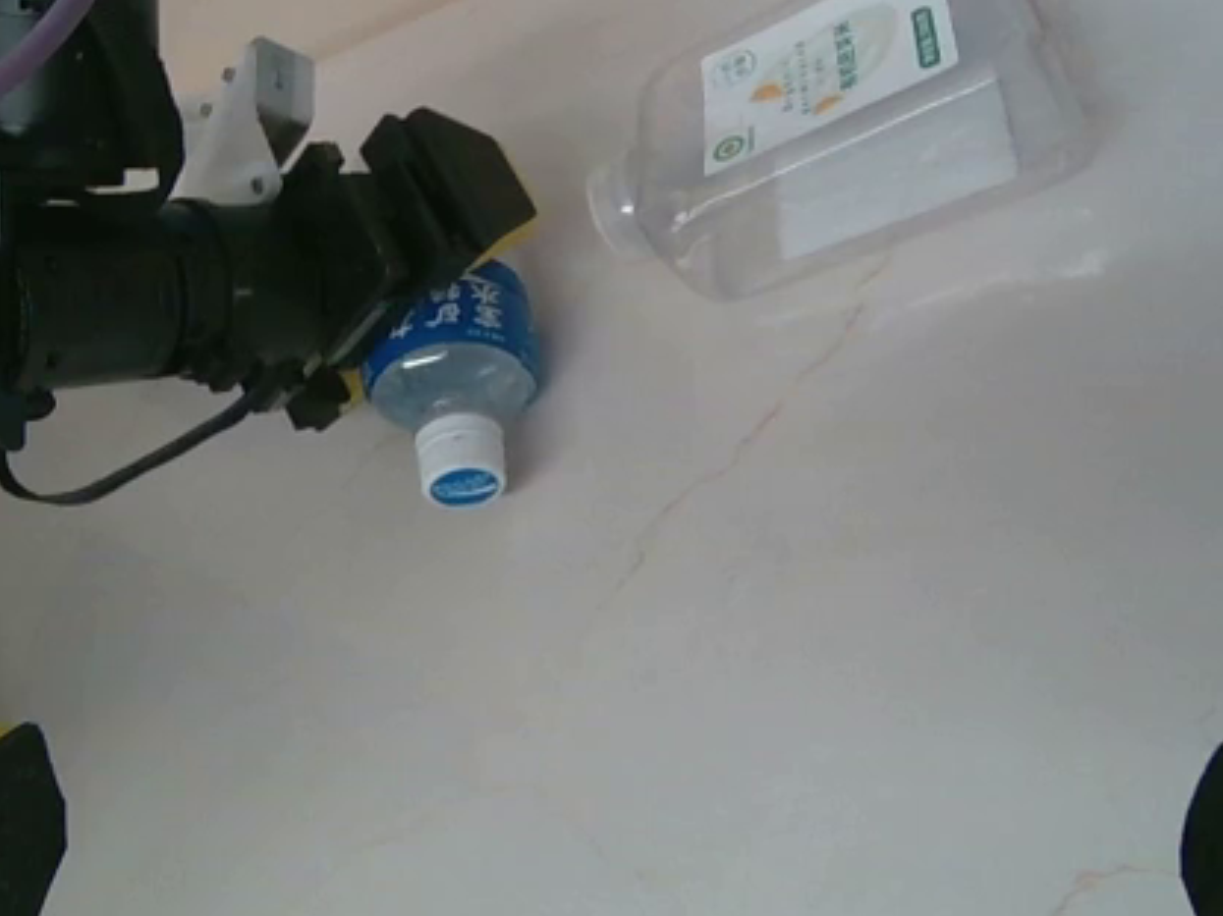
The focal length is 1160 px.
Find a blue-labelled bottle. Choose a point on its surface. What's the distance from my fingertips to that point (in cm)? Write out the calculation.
Where the fingertips would meet: at (620, 788), depth ≈ 9.4 cm
Blue-labelled bottle: at (455, 372), depth ≈ 40.1 cm
Ahead = object depth - fingertip depth = 40.1 - 9.4 = 30.7 cm
Right of the fingertips ≈ -5.3 cm
Down from the fingertips ≈ -3.4 cm
Straight-line distance = √(ahead² + right² + down²) = √(30.7² + (-5.3)² + (-3.4)²) = 31.3 cm
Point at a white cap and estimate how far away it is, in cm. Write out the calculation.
Position in the image: (464, 446)
Opposite edges: (421, 464), (503, 456)
Size in pixels = √((503 - 421)² + (464 - 456)²) = 82 px
Physical size ≈ 2.9 cm
Depth = focal length · physical size / size in pixels = 1160 · 2.9 / 82 = 41.0 cm
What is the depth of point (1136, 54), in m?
0.366
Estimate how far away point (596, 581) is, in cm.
38.4
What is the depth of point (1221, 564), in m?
0.275
